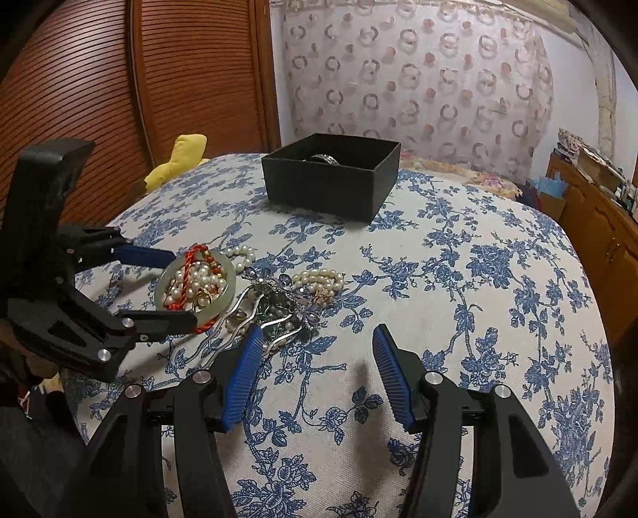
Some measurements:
- I want to know how far the spot at pixel column 383, row 335 is from the spot at pixel column 457, row 207.
A. 48.0 cm
B. 23.5 cm
C. 11.5 cm
D. 98.1 cm
- B
- What depth would a depth sensor at the camera report for the spot at pixel column 310, row 145?
A. 31.9 cm
B. 20.5 cm
- A
- Of the spot at pixel column 455, row 192 and the spot at pixel column 383, row 335, is the latter farther from the camera?
A. Yes
B. No
- B
- Which is nearest the camera out of the spot at pixel column 457, row 207 and the spot at pixel column 510, row 168?
A. the spot at pixel column 510, row 168
B. the spot at pixel column 457, row 207
- B
